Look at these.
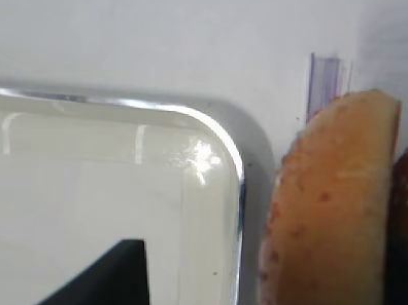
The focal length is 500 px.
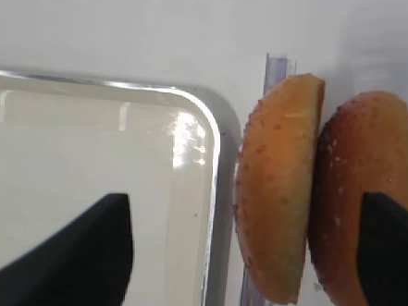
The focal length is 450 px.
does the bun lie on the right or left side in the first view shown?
Right
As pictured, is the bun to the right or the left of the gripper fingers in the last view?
Right
